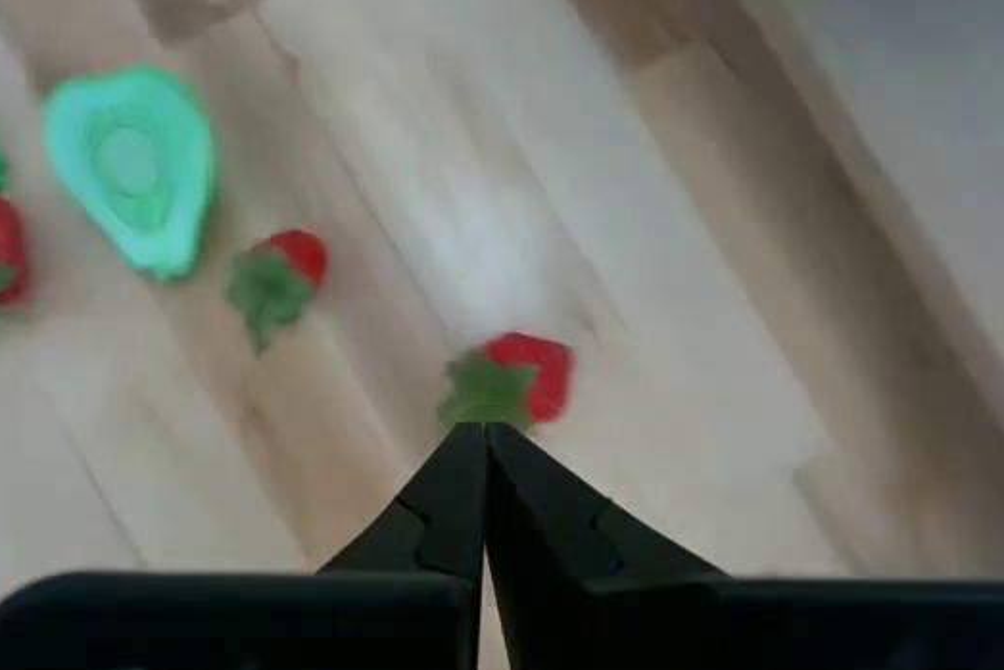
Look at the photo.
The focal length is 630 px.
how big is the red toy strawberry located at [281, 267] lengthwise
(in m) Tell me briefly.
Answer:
Probably 0.033 m.
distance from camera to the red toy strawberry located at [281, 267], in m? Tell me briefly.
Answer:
Roughly 0.189 m from the viewpoint.
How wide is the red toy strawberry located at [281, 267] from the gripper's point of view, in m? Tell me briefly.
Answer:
Somewhere near 0.024 m.
